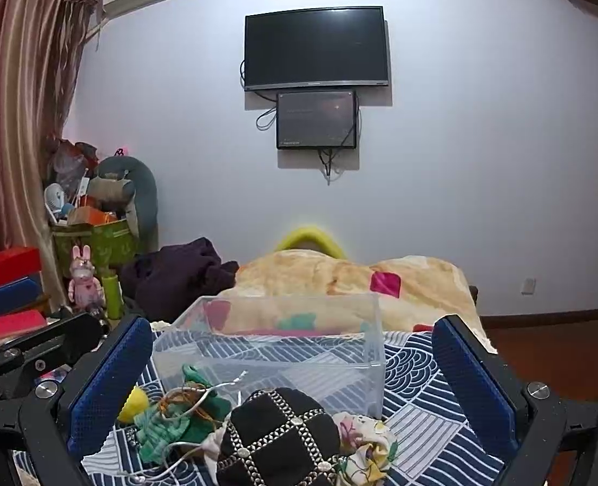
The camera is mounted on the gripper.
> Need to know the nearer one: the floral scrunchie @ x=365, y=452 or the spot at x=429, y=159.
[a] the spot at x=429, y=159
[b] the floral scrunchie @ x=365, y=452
[b] the floral scrunchie @ x=365, y=452
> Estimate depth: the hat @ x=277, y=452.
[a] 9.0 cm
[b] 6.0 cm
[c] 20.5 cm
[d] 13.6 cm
[c] 20.5 cm
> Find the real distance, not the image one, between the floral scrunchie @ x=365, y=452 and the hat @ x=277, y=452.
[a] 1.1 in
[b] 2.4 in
[b] 2.4 in
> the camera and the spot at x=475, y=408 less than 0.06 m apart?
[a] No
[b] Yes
[a] No
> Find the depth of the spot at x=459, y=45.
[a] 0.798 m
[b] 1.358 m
[b] 1.358 m
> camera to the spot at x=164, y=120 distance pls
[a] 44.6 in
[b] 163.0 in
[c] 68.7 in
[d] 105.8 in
[c] 68.7 in
